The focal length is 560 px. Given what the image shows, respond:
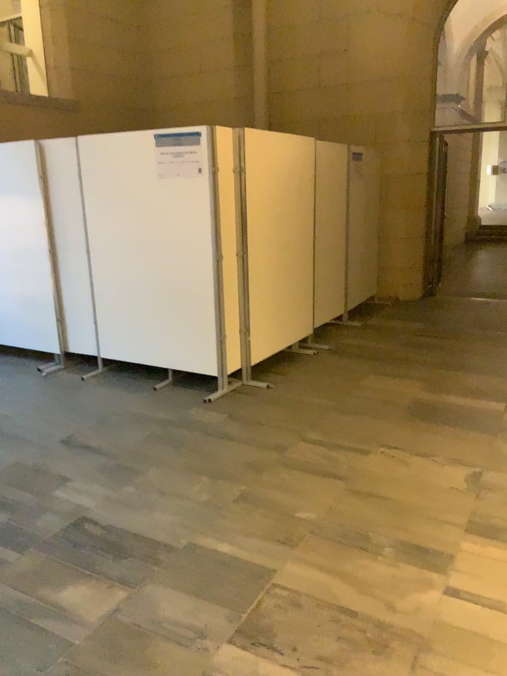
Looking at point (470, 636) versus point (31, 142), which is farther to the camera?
point (31, 142)

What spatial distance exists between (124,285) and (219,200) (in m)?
1.11

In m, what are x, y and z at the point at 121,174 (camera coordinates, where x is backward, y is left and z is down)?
(-4.26, 1.00, -1.19)

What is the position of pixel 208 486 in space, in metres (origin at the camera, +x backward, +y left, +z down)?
(-2.94, 0.23, 0.81)

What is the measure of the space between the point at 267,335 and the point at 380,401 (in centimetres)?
115

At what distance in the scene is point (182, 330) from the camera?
4.34 m

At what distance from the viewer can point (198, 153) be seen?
12.8 ft

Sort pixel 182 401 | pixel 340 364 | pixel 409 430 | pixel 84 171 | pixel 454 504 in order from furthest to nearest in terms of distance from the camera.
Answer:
1. pixel 340 364
2. pixel 84 171
3. pixel 182 401
4. pixel 409 430
5. pixel 454 504

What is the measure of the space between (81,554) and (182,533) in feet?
1.43

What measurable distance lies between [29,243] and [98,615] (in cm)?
366

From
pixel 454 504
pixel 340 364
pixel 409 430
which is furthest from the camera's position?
pixel 340 364

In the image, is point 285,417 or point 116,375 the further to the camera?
point 116,375

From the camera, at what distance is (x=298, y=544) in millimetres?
2424

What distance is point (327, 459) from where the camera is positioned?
319 centimetres

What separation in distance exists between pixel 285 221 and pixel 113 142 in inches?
59.6

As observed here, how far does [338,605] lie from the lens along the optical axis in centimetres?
207

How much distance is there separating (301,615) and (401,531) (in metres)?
0.70

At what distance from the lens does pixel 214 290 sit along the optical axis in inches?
161

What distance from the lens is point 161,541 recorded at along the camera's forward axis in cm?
247

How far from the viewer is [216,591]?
2.15m

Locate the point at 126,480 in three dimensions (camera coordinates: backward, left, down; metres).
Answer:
(-3.01, 0.68, 0.81)

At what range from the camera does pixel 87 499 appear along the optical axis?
2.84 m

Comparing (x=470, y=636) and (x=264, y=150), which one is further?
(x=264, y=150)
